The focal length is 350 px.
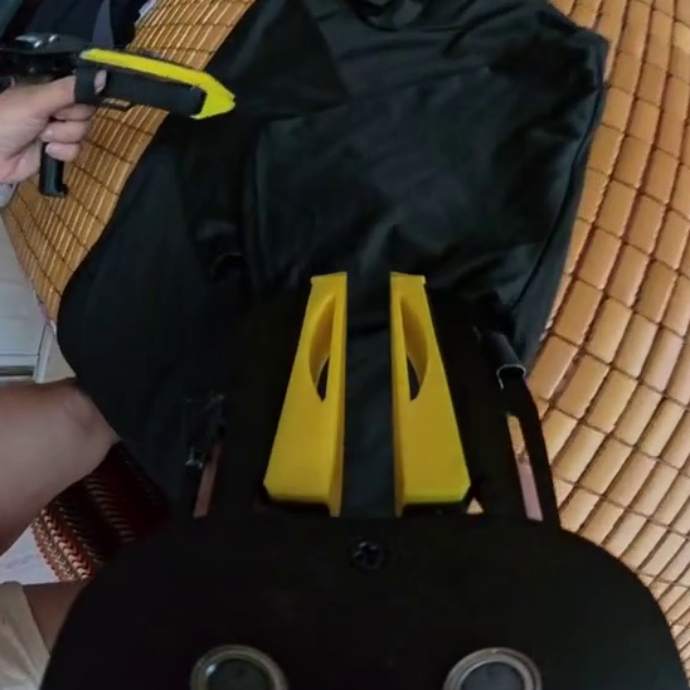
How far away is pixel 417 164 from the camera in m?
0.220

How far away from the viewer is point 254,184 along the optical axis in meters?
0.258

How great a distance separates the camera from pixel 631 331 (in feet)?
0.591

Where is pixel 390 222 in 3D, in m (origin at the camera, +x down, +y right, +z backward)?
(-0.082, 0.031, -0.225)

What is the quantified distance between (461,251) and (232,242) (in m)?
0.181

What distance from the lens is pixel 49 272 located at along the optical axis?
1.314ft

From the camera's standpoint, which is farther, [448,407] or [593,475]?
[593,475]

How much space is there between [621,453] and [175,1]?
0.727m

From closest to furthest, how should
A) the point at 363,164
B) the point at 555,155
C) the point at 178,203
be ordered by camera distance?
1. the point at 555,155
2. the point at 363,164
3. the point at 178,203

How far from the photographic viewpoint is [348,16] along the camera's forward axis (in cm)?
22.5

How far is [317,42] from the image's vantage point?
0.235 metres

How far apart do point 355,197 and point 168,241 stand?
19.0 cm

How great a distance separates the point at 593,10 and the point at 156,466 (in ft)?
1.932

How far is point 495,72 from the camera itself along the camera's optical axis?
7.57 inches

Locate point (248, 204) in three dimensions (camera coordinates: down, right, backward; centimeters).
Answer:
(-10.9, -7.8, -26.0)

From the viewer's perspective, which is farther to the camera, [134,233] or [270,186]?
[134,233]

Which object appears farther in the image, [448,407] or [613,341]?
[613,341]

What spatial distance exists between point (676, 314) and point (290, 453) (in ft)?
0.821

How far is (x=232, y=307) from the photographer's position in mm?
280

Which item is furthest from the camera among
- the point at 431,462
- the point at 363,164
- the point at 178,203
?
the point at 178,203

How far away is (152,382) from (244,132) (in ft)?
0.811

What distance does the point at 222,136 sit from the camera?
10.74 inches

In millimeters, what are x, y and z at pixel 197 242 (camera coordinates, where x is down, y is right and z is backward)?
(-86, -132, -288)
